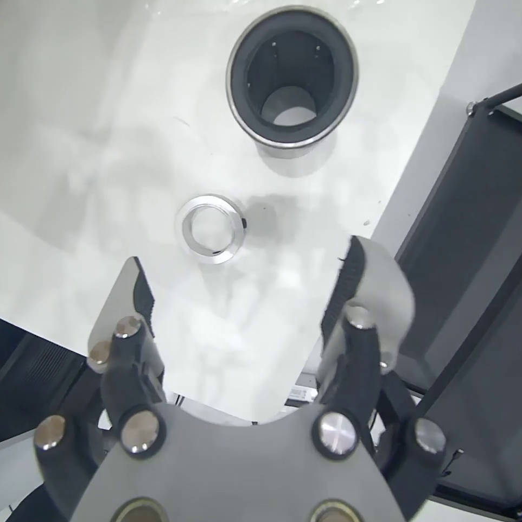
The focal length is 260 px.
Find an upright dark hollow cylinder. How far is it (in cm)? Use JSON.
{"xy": [249, 85], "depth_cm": 10.6}
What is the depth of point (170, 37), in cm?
15.7
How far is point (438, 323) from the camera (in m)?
0.735
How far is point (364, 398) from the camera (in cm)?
6.7
